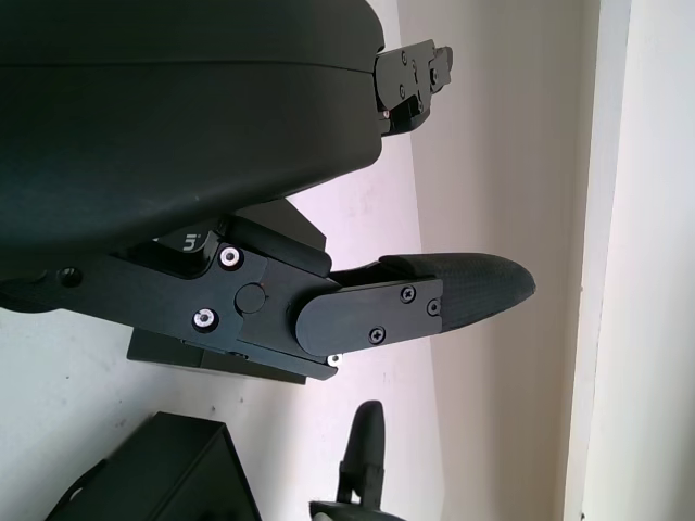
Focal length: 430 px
At what distance from the camera does the surface at (548, 364) appear? Give it in cm. Number only.
Answer:
53.4
Distance of the surface at (508, 331) from the lens? Give it in cm. Number only.
Answer:
53.6
Estimate the distance between the camera and the surface at (144, 466). Give it in cm. Number only.
Answer:
16.3
Quick one: depth of the surface at (651, 365)? Give it in cm. Number only.
Answer:
50.9
How much further from the lens than the surface at (328, 223) is the surface at (452, 183)? Give it in cm. Number only.
Answer:
17.1
